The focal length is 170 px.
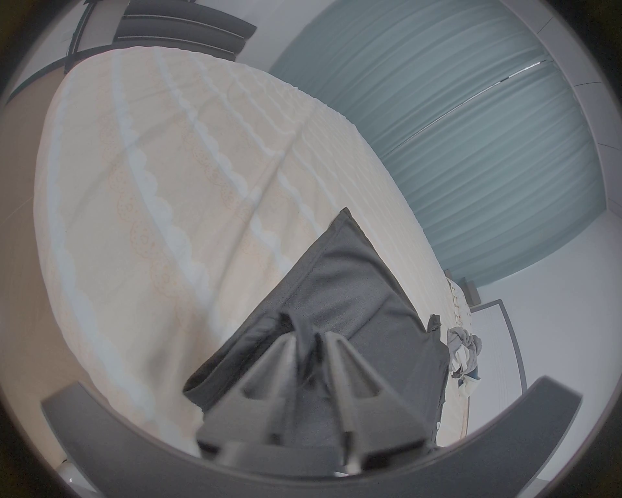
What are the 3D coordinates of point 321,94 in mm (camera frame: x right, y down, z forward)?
(106, -1502, 1277)

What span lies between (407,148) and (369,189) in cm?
117.3

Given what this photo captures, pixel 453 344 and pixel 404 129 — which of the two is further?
pixel 404 129

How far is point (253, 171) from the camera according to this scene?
0.17m

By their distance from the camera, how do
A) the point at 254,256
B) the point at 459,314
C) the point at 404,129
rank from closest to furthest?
1. the point at 254,256
2. the point at 459,314
3. the point at 404,129

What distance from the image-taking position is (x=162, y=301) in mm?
78

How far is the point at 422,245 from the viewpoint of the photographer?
0.81 meters

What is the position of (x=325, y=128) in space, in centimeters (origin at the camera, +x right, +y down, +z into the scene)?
(4.5, -36.7, 44.8)

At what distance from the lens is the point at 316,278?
0.17 m

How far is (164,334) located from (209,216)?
8.8 centimetres

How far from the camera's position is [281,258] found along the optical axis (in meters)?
0.15

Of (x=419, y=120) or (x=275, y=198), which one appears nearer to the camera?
(x=275, y=198)

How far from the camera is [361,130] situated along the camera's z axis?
128.1cm

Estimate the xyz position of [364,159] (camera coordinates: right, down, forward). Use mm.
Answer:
(224, -371, 630)

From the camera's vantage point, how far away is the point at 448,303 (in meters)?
0.85

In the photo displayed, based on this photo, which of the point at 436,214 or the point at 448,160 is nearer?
the point at 448,160

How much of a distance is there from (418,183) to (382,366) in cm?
155.8

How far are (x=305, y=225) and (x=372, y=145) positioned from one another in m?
1.53

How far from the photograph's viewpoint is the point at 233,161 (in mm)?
155

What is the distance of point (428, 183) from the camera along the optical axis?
48.09 inches

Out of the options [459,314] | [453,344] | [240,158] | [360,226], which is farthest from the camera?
[459,314]

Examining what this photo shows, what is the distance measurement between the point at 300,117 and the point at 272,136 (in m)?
0.19

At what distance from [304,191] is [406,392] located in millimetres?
350
